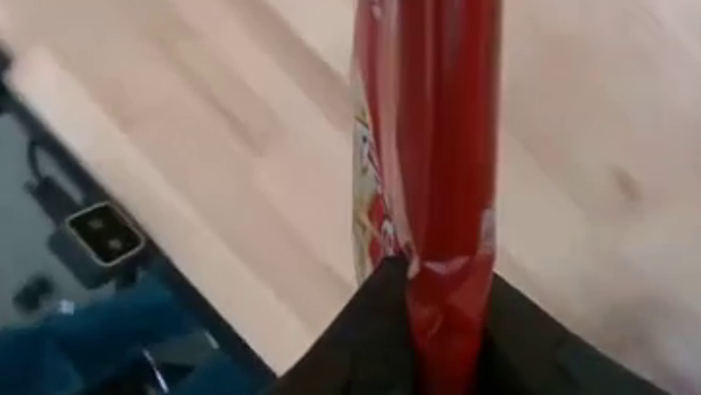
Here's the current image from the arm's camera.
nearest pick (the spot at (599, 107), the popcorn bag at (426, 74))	the popcorn bag at (426, 74)
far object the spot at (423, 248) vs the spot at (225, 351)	the spot at (225, 351)
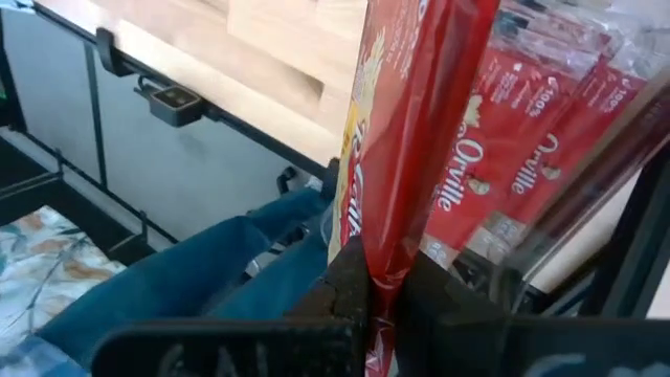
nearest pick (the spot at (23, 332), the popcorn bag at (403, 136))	the popcorn bag at (403, 136)
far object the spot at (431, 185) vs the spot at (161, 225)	the spot at (161, 225)
